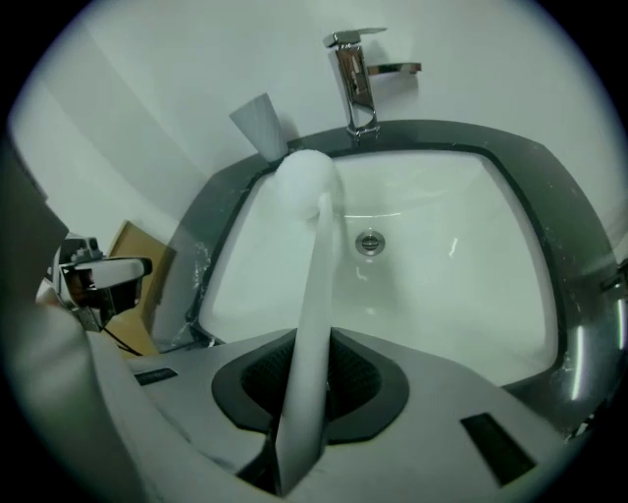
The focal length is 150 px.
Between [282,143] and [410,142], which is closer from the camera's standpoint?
[410,142]

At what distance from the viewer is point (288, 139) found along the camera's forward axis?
11.91 inches

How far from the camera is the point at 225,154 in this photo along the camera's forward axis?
1.170 ft

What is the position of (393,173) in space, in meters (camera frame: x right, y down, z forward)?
(0.115, -0.113, 0.187)

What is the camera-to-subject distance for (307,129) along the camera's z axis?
0.277 m

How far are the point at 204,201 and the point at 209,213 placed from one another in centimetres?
9.0

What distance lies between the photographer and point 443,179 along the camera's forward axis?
6.59 inches

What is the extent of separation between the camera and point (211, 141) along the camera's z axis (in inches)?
12.37

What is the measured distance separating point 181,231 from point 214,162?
0.785 feet

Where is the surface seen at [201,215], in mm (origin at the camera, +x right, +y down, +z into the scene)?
(-294, -91, 325)

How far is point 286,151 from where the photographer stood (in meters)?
0.273

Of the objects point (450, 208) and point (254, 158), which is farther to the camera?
point (254, 158)

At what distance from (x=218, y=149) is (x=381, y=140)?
432mm

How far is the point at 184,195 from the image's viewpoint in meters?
0.375

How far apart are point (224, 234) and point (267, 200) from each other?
3.99 inches

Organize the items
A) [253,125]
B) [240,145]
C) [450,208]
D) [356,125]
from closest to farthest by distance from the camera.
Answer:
[450,208], [253,125], [356,125], [240,145]

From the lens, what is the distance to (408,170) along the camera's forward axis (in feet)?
0.597
